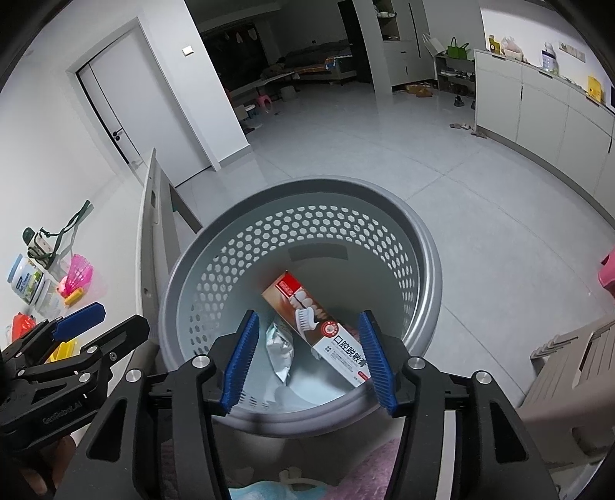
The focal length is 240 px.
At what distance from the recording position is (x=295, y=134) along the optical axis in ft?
7.163

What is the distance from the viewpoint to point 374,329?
0.100 m

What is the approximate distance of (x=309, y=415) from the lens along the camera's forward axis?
0.376 ft

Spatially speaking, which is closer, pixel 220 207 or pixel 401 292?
pixel 401 292

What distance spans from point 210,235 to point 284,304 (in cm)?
13.9

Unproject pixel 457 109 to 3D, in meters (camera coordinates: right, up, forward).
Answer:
(1.757, 1.805, 1.917)

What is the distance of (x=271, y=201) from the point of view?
0.286 meters

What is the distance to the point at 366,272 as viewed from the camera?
1.018 feet

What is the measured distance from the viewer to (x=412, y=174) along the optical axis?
1341 millimetres

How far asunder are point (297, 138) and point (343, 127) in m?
0.468

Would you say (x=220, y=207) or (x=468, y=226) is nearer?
(x=468, y=226)

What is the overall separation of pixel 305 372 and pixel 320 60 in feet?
17.468

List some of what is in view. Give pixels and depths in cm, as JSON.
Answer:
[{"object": "grey basket", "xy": [423, 246], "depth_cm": 16.5}]

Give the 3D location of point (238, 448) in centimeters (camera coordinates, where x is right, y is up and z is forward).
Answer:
(-26.8, -70.7, 66.4)

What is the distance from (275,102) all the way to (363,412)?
4540 mm

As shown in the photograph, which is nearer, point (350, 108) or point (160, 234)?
point (160, 234)

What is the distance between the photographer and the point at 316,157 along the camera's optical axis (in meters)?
1.749

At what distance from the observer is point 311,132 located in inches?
84.13
